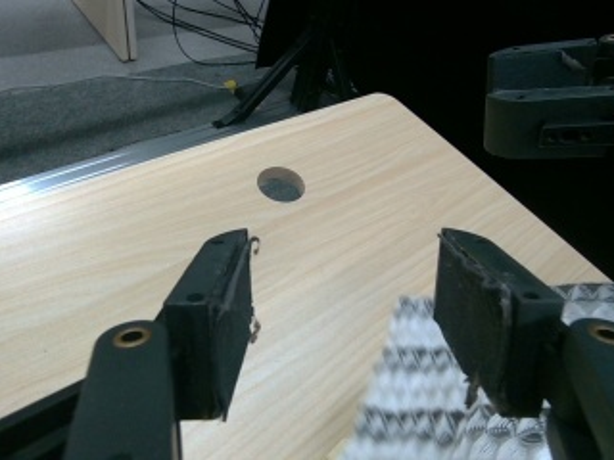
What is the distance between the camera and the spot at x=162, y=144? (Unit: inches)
Roughly 50.5 in
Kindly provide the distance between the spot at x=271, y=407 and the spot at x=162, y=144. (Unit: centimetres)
Roughly 114.4 cm
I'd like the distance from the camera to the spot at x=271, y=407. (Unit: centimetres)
Roughly 29.0 cm
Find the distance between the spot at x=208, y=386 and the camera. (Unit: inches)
Roughly 2.9 in
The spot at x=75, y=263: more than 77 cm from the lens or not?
No
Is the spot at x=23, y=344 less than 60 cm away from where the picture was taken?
Yes
